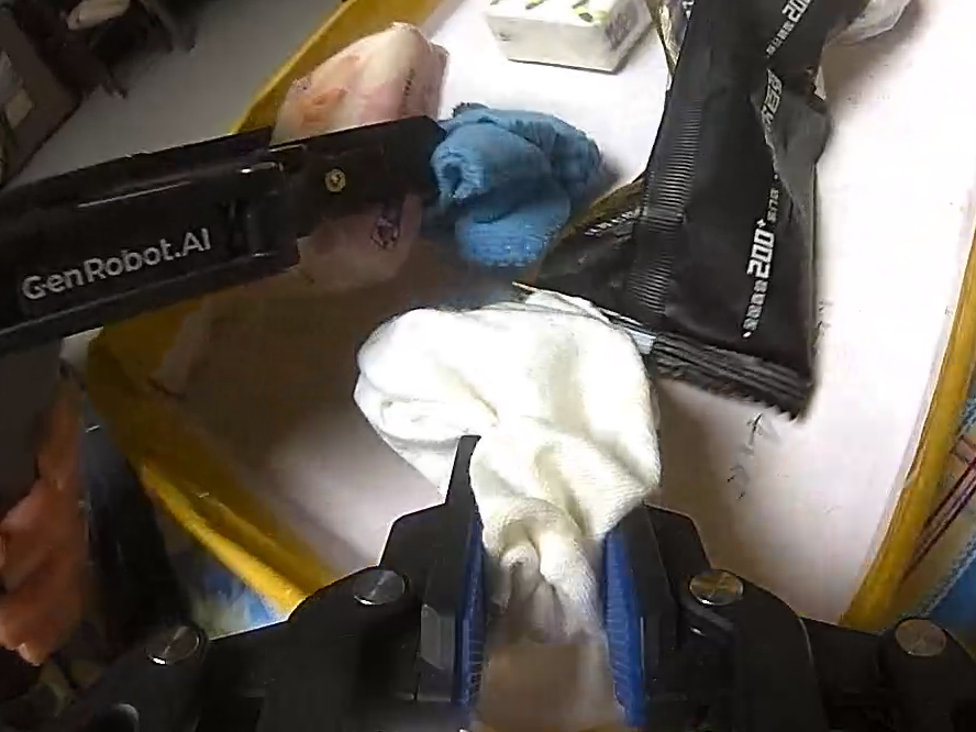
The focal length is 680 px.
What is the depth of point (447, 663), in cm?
6.7
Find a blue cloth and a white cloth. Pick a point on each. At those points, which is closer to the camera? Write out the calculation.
Blue cloth: at (516, 173), depth ≈ 15.8 cm
White cloth: at (540, 376), depth ≈ 11.2 cm
Depths: 11.2 < 15.8
Closer to the camera: white cloth
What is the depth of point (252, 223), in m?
0.11
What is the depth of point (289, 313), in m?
0.22
